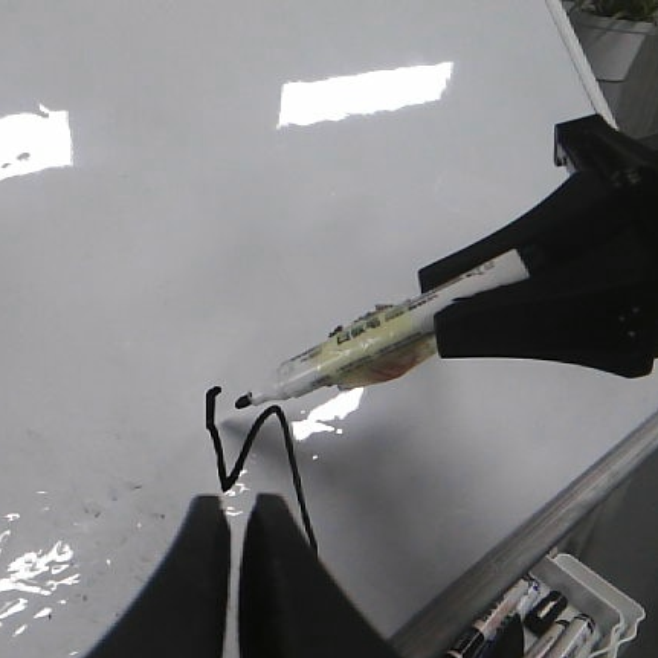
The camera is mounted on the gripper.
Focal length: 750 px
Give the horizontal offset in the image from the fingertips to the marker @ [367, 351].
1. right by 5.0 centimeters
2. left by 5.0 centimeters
1
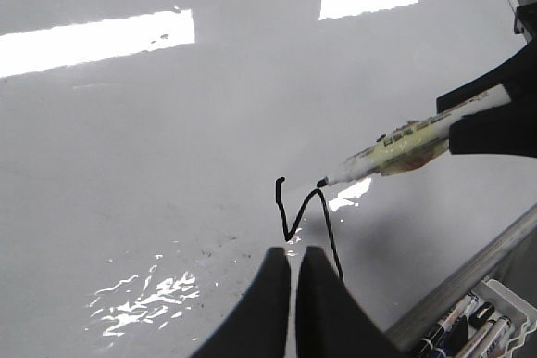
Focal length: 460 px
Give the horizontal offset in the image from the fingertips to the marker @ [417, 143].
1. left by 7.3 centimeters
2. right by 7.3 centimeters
2
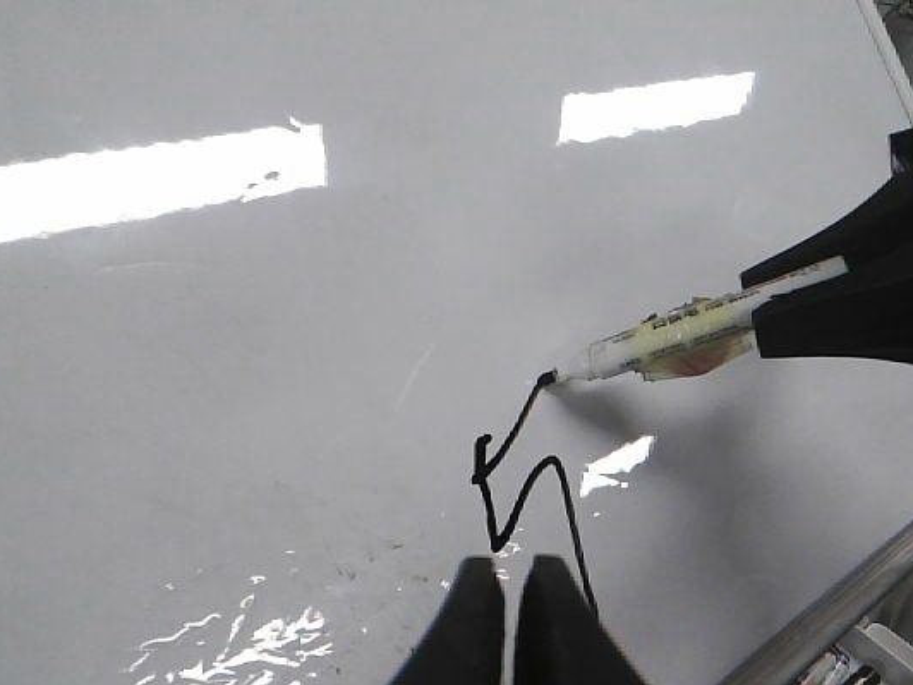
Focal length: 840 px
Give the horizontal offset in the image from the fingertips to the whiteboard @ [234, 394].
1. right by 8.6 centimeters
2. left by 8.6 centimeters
2
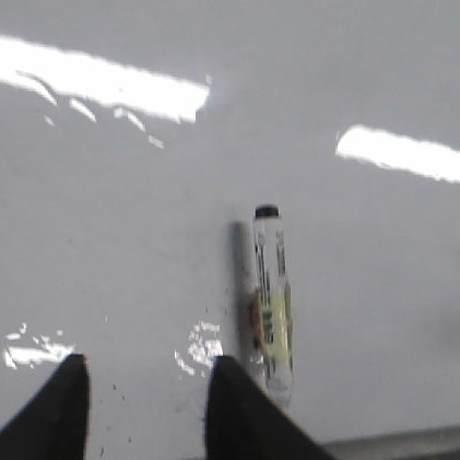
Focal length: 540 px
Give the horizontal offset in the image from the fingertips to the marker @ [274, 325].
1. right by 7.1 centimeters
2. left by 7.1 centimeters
1
